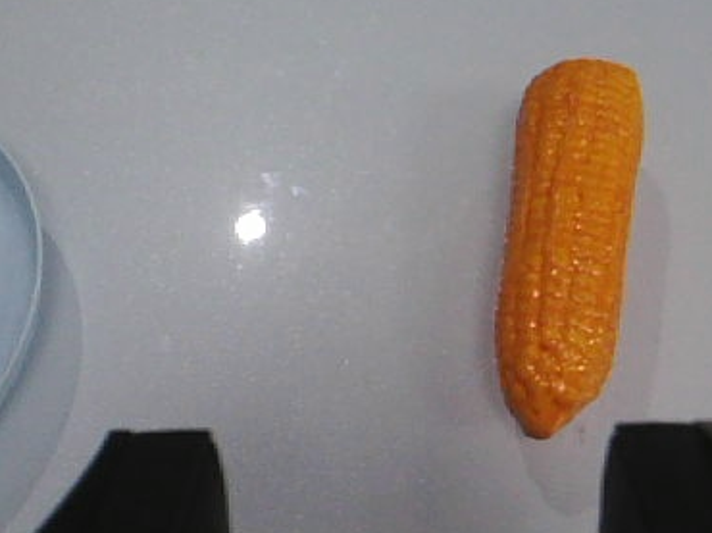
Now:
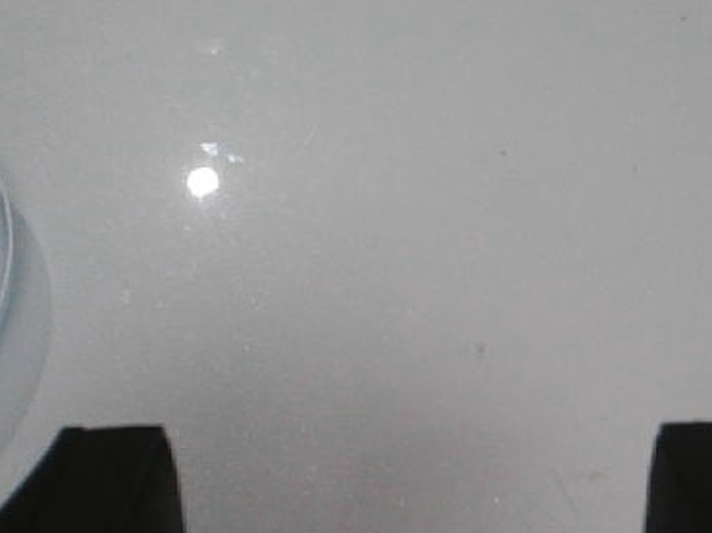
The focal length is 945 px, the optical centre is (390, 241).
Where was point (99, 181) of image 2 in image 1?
[144, 209]
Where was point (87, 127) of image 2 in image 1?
[135, 149]
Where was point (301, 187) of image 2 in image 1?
[373, 225]
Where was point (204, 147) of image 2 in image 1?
[265, 175]
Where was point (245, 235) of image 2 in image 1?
[306, 278]
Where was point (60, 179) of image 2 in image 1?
[101, 205]
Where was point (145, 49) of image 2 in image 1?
[205, 65]
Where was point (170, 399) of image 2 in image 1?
hidden
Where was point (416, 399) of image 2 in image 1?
[502, 484]
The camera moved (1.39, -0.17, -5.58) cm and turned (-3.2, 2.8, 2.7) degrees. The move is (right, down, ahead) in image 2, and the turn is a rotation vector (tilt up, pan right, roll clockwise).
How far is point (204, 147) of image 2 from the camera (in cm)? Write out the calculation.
Same point in image 1: (265, 175)
Lens distortion: small
Corrected for the turn = (265, 175) rotated by (3.2, -2.8, -2.7) degrees = (213, 128)
Parallax in y = 128 - 147 = -19 px
Pixels from centre = 128 - 241 = -113 px
Depth = (focal length · move down - pixels from centre · move ahead) / parallax = (945 · (-0.17) - (-113) · (-5.58)) / (-19) = (-160.65 - 630.54) / (-19) = -791.19 / (-19) = 41.6 cm
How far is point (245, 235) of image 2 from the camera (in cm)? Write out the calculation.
Same point in image 1: (306, 278)
Lens distortion: small
Corrected for the turn = (306, 278) rotated by (3.2, -2.8, -2.7) degrees = (260, 230)
Parallax in x = 260 - 245 = 15 px
Pixels from centre = 260 - 390 = -130 px
Depth = (focal length · move right - pixels from centre · move ahead) / parallax = (945 · 1.39 - (-130) · (-5.58)) / 15 = (1313.55 - 725.4) / 15 = 588.15 / 15 = 39.2 cm
